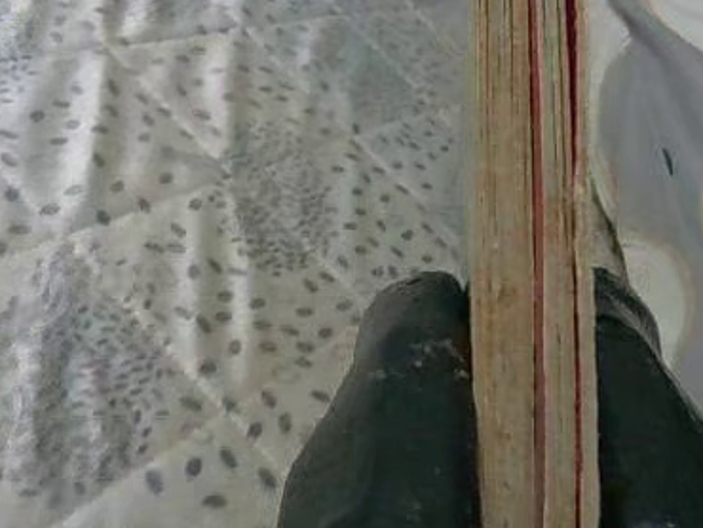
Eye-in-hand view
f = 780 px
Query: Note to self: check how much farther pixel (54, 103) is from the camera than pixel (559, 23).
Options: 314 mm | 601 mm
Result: 314 mm
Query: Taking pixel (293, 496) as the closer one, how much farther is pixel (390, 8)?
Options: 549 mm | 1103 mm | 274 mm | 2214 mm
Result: 549 mm
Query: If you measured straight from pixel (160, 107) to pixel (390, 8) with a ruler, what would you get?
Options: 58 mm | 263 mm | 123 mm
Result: 263 mm
